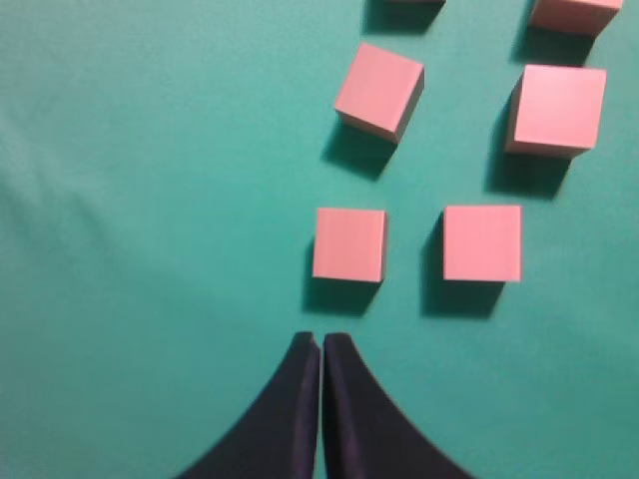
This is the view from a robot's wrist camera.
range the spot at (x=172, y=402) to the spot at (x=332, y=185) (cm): 13.8
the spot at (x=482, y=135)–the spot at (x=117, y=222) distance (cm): 18.8
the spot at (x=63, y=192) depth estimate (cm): 26.4
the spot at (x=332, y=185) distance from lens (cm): 23.7
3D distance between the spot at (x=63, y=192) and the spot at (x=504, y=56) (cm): 23.2
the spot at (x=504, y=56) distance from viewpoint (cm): 22.2
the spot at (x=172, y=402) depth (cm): 25.2
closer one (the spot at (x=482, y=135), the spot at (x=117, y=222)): spot at (x=482, y=135)
